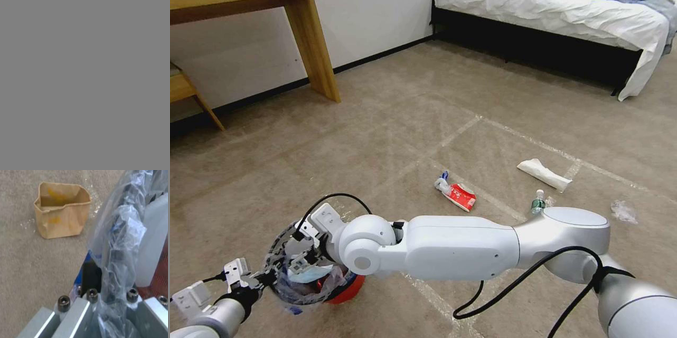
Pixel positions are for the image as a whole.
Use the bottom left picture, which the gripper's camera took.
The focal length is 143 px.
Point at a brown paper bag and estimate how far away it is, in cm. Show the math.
Location: (61, 213)
Endpoints: (34, 209), (88, 213)
Size in pixels = √((88 - 34)² + (213 - 209)²) = 54 px
Real size ≈ 16.6 cm
Distance = focal length × real size / size in pixels = 143 × 16.6 / 54 = 44.0 cm
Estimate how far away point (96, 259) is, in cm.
13.0
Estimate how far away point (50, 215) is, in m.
0.412
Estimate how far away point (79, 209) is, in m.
0.448
